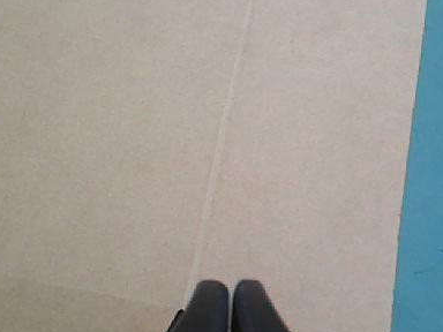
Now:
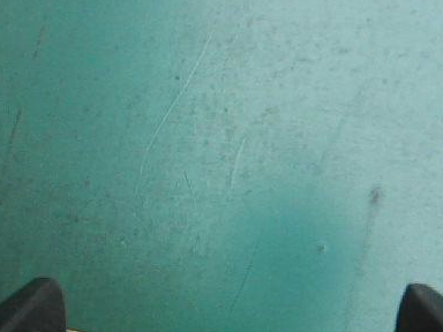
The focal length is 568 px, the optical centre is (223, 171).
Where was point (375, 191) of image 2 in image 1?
out of view
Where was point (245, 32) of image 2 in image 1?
out of view
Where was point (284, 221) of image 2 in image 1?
out of view
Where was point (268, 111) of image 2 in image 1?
out of view
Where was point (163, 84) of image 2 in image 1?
out of view
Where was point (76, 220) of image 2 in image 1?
out of view
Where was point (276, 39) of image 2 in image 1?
out of view
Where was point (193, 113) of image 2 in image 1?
out of view
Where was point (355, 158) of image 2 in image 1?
out of view
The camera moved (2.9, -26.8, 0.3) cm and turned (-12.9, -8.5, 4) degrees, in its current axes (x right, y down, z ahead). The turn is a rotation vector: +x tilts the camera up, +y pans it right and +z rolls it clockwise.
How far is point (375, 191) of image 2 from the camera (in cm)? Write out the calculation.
In image 1: out of view, so can't triangulate
Estimated depth ≈ 28.7 cm
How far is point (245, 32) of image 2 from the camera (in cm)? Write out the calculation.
In image 1: out of view, so can't triangulate
Estimated depth ≈ 29.8 cm
